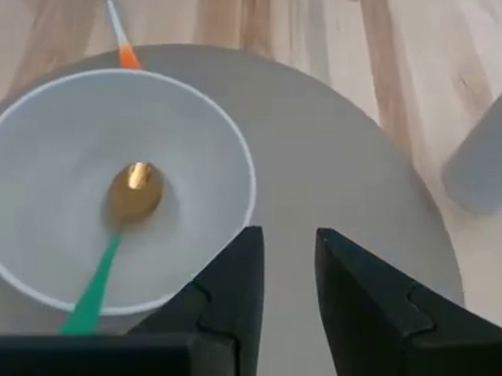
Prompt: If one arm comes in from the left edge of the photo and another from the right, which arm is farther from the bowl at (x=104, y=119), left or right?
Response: Right

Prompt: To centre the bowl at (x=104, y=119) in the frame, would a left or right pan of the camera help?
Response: Left

